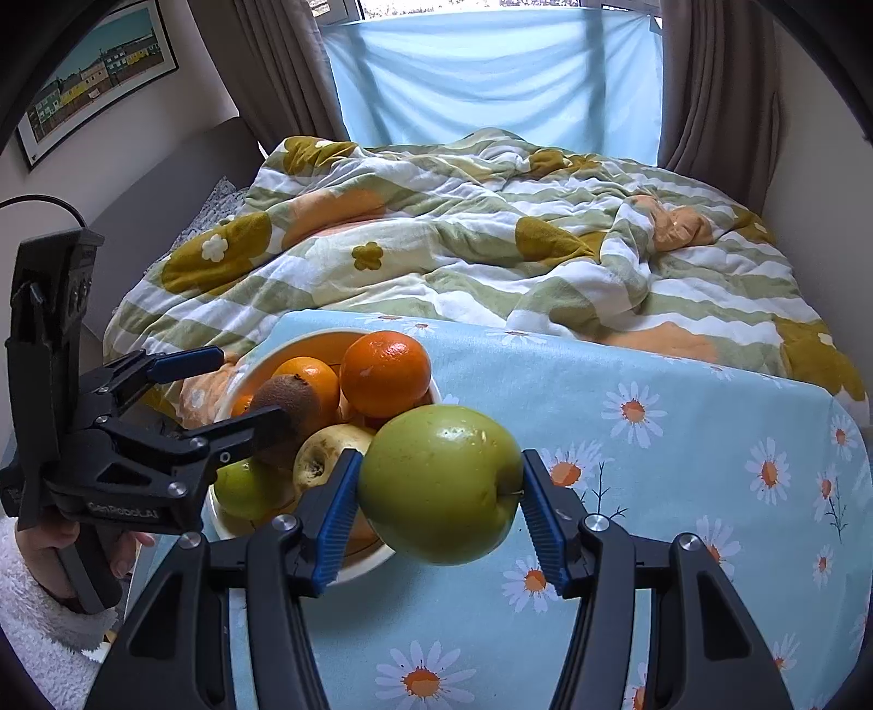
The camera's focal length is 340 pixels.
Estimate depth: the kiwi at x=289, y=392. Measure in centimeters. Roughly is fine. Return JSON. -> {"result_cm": 19}
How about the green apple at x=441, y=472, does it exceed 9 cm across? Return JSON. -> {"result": false}
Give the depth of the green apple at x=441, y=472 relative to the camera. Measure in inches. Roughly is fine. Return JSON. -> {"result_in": 3}
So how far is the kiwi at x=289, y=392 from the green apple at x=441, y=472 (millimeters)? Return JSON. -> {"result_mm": 136}
